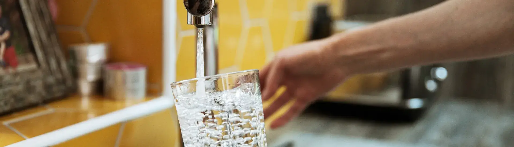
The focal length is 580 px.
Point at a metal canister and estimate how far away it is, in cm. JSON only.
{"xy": [88, 66], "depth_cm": 104.6}
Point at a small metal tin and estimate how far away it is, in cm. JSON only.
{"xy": [125, 81], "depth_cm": 102.5}
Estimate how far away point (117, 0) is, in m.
1.052
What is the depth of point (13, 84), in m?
0.930
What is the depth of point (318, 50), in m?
1.100
